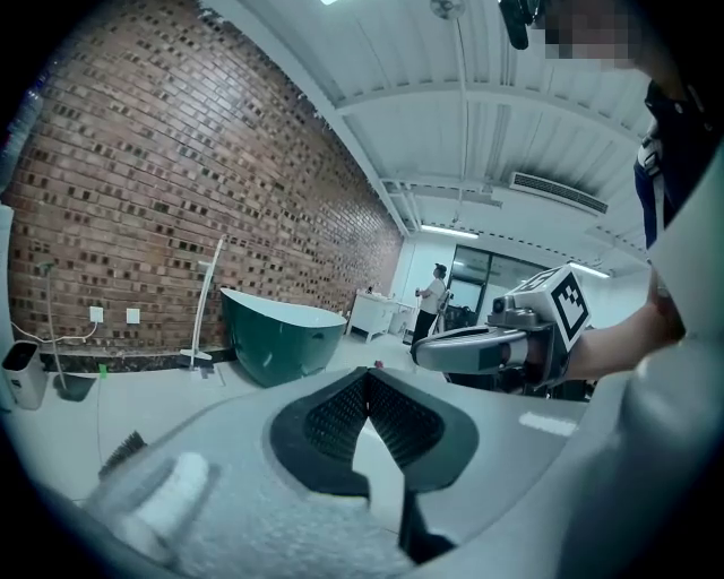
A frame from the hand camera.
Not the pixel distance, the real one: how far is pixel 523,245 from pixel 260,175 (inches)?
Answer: 203.2 inches
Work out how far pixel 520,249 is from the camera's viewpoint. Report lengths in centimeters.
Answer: 334.5 centimeters
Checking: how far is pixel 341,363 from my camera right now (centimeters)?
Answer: 181.0 centimeters
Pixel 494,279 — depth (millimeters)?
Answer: 3669 millimeters
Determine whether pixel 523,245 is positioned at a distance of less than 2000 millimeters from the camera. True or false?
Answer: false
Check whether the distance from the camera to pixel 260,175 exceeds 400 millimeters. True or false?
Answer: true
